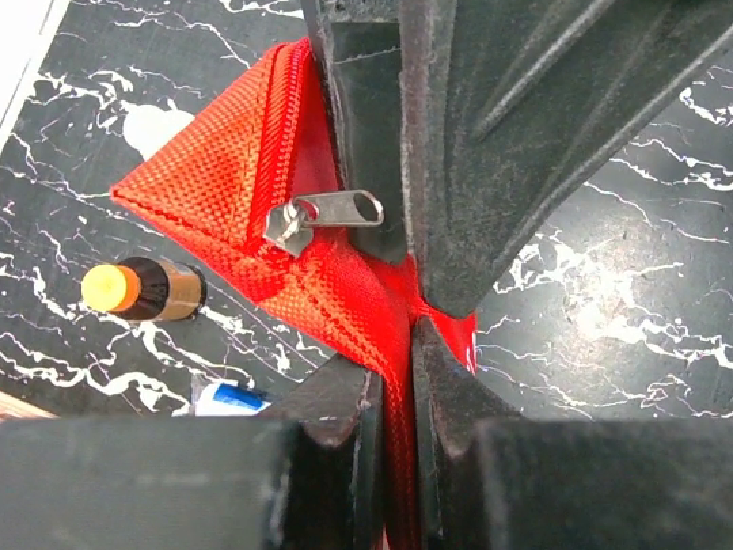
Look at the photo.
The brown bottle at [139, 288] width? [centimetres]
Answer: approx. 4.0 cm
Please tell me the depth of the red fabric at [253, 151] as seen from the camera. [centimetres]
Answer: approx. 9.9 cm
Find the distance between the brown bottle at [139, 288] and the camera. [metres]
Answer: approx. 0.335 m
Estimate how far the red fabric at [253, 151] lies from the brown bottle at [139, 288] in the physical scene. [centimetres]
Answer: approx. 27.8 cm
